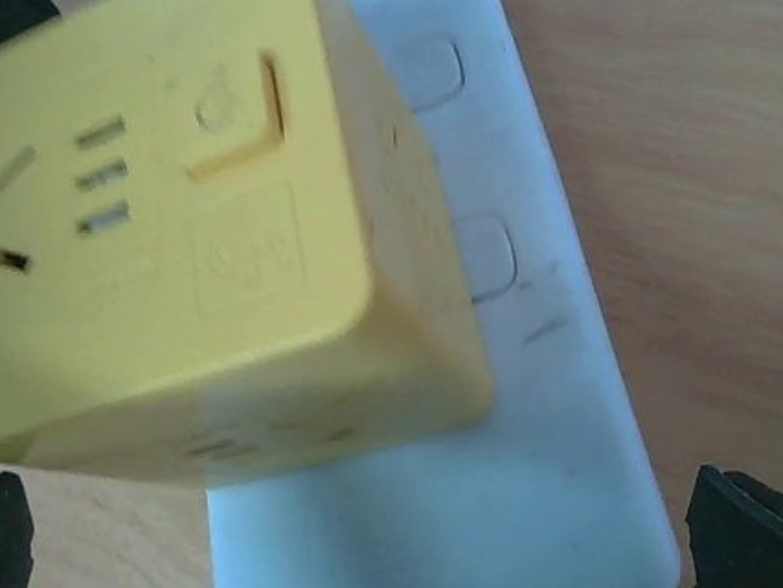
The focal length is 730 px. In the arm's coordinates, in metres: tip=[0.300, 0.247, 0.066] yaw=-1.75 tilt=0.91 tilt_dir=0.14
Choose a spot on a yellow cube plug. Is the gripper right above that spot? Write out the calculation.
Yellow cube plug: pixel (203, 283)
Where the gripper would land: (416, 523)
Gap right in the picture ≈ -0.005 m
Gap up in the picture ≈ 0.021 m
Picture right, in the arm's axes = (cos(yaw), sin(yaw)) = (cos(-1.75), sin(-1.75)) = (-0.178, -0.984)
Picture up, in the arm's axes = (-sin(yaw), cos(yaw)) = (0.984, -0.178)
Move = gap right × picture right + gap up × picture up = -0.005 × (-0.178, -0.984) + 0.021 × (0.984, -0.178) = (0.022, 0.001) m
Goal = tip + move = (0.300, 0.247) + (0.022, 0.001) = (0.322, 0.248) m
Length of the move = √(0.022² + 0.001²) = 0.022 m
Lined up (within 0.02 m)? 0.022 ≥ 0.02, so no
